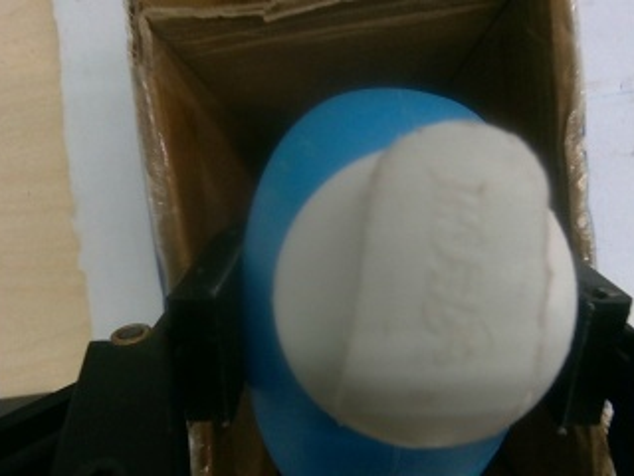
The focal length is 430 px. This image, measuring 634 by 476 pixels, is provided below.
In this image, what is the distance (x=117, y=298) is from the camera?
27.5 centimetres

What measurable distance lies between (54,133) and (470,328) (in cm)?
30.6

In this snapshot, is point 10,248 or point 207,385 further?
point 10,248

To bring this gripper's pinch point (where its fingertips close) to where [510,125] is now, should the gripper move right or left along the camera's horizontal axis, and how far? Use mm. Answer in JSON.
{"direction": "right", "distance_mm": 41}

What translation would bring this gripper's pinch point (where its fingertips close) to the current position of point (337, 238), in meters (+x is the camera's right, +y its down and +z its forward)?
(-0.011, -0.007, -0.048)

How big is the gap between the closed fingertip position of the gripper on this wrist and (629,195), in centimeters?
22.1

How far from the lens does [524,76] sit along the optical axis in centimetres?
11.0

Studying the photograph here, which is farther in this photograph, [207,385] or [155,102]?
[155,102]

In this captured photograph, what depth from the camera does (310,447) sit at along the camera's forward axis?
0.255ft

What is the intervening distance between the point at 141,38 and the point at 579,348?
4.30 inches

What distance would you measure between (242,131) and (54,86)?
0.603ft

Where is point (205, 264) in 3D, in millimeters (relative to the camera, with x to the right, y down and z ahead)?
(-21, 5, 83)

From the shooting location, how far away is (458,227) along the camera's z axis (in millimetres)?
61

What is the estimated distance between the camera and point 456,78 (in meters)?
0.153

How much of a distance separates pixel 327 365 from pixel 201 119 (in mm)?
92

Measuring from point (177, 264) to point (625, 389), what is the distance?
8.4cm

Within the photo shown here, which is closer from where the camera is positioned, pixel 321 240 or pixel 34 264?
pixel 321 240

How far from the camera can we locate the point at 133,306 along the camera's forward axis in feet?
0.898

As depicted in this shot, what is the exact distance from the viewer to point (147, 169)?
0.098m

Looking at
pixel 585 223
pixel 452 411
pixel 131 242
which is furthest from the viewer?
pixel 131 242

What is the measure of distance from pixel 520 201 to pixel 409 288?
2.1 cm

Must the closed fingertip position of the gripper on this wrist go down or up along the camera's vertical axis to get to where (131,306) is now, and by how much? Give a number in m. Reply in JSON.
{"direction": "down", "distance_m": 0.035}

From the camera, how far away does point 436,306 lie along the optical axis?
6.0cm

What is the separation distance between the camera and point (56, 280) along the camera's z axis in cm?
28.7

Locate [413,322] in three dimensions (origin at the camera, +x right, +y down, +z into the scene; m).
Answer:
(0.014, 0.012, 0.060)

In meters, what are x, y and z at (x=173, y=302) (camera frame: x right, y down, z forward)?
(-0.024, 0.011, 0.073)

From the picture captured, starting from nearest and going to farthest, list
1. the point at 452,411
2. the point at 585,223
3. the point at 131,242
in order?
the point at 452,411 → the point at 585,223 → the point at 131,242
